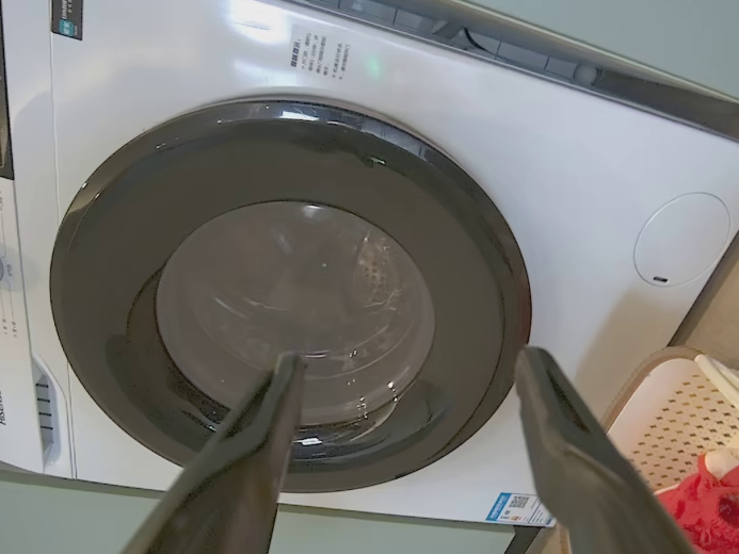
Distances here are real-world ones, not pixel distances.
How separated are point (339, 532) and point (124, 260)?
19.52 inches

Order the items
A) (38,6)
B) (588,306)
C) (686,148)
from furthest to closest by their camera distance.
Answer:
(588,306) → (686,148) → (38,6)

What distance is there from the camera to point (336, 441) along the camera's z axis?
2.122 feet

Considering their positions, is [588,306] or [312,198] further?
[588,306]

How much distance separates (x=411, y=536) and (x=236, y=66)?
679 millimetres

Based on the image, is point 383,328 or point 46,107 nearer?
point 46,107

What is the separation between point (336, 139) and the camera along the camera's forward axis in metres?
0.44

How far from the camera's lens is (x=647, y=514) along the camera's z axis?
0.06 metres

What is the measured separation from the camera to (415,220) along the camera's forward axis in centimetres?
49.4

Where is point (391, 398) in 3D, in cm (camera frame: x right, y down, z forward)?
(2.7, 14.9, 63.1)

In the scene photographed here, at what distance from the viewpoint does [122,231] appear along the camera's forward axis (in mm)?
492

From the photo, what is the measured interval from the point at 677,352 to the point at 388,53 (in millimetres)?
371

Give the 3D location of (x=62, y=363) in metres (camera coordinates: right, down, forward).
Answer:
(-0.329, 0.094, 0.577)

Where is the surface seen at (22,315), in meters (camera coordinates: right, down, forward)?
(-0.352, 0.040, 0.547)

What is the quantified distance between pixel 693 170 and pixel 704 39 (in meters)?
0.13

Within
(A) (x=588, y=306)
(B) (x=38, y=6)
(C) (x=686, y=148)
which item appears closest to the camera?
(B) (x=38, y=6)

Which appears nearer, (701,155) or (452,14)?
(452,14)

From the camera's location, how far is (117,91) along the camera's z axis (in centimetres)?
44.5

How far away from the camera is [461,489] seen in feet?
2.40

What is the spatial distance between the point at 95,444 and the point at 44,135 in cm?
36.8

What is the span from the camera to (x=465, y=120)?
0.48m

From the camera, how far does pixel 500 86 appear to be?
465 mm

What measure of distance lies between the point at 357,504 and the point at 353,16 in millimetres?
609
